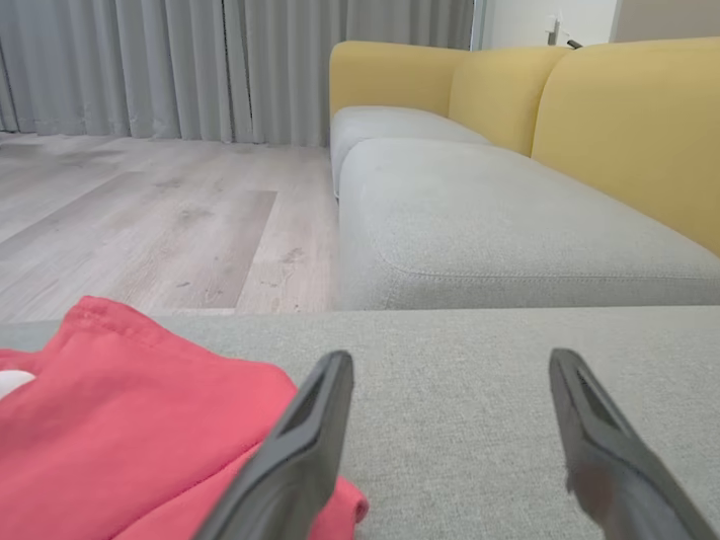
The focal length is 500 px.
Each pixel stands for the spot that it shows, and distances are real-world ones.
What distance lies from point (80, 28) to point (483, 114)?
2554mm

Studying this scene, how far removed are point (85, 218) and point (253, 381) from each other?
1866 mm

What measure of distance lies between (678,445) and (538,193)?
73.0 cm

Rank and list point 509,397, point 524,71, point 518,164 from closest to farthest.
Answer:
point 509,397
point 518,164
point 524,71

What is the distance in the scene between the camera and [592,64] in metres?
1.247

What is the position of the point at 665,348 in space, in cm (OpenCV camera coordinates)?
(22.7, 5.6, 33.2)

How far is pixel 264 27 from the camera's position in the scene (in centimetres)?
332.0

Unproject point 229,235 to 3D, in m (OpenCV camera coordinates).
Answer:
(-0.417, -0.107, 1.741)

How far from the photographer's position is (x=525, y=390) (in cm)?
28.3

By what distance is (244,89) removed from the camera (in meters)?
3.436

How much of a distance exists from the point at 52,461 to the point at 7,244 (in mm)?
1690

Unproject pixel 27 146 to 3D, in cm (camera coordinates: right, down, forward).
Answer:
(-175.7, -65.0, 301.9)

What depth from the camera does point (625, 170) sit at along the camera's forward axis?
1039mm

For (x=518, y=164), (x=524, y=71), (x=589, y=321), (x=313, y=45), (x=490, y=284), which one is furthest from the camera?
(x=313, y=45)

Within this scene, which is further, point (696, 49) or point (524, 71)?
point (524, 71)

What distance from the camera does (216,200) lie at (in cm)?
214.5

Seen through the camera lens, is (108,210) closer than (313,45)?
Yes

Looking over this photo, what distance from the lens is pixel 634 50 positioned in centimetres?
110.4

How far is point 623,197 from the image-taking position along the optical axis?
1.036m

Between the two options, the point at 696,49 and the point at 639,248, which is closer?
the point at 639,248

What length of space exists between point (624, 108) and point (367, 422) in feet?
3.615

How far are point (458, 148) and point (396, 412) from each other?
46.71 inches

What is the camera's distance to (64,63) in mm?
3327
